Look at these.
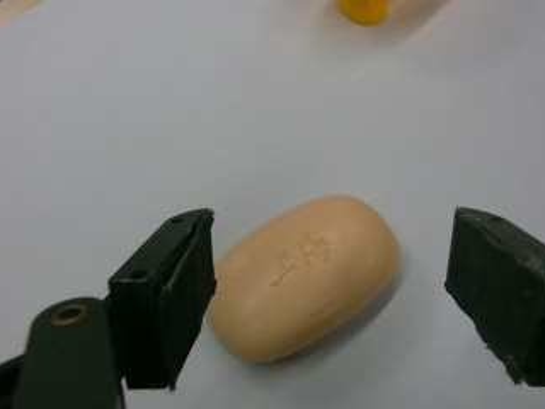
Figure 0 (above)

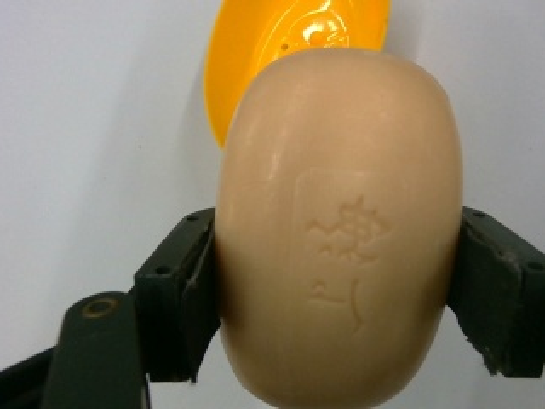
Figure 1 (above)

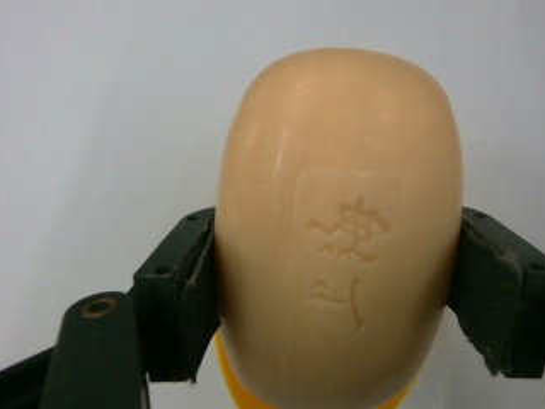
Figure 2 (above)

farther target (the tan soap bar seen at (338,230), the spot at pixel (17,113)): spot at pixel (17,113)
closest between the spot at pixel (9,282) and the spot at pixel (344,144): spot at pixel (344,144)
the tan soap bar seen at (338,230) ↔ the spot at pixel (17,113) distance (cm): 24.4
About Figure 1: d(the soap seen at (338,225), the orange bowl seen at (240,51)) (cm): 15.1
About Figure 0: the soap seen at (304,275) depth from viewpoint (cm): 15.9
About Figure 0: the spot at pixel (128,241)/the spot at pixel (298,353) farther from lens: spot at pixel (128,241)
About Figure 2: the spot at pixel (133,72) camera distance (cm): 23.3
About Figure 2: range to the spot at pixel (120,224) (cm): 20.5
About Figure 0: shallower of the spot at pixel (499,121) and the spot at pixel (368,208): spot at pixel (368,208)
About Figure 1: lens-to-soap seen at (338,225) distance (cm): 7.4
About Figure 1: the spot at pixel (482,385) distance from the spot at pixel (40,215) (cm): 27.6
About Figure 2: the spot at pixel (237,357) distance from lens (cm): 9.0
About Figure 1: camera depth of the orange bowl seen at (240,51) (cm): 19.6
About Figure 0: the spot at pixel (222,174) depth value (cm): 23.2
